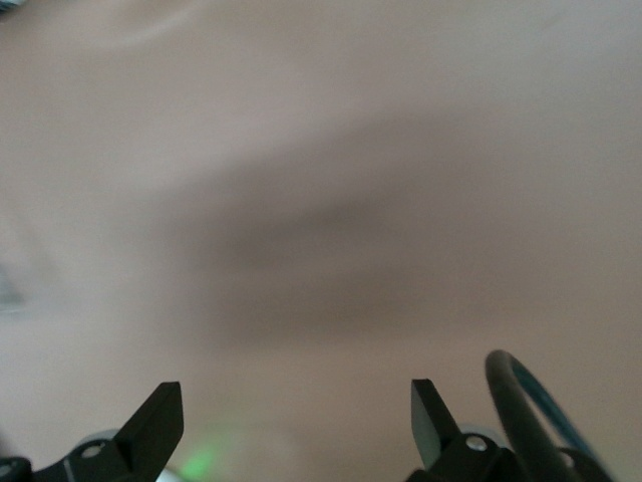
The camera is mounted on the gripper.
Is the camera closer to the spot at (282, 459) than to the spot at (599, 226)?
no

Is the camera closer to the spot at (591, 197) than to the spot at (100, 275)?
yes

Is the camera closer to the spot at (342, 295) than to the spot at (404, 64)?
no

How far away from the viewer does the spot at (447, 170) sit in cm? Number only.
46.7

